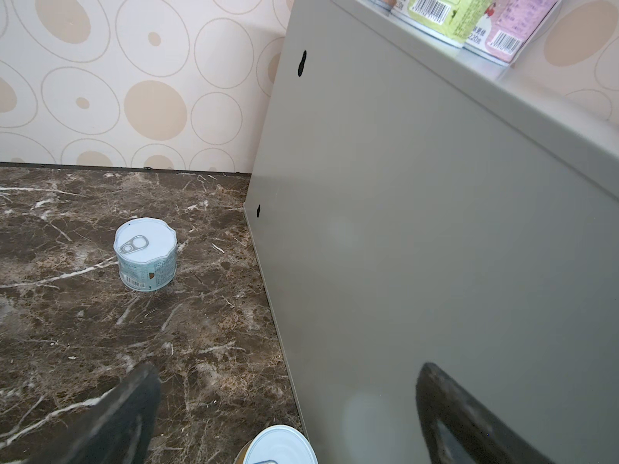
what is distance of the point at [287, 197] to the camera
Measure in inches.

13.4

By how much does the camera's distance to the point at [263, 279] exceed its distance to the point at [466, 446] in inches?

13.8

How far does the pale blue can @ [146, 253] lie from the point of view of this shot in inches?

12.4

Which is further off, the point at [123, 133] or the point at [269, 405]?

point at [123, 133]

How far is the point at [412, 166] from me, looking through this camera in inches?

6.9

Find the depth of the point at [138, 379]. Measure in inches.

3.1

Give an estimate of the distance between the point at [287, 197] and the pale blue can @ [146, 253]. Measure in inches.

7.6

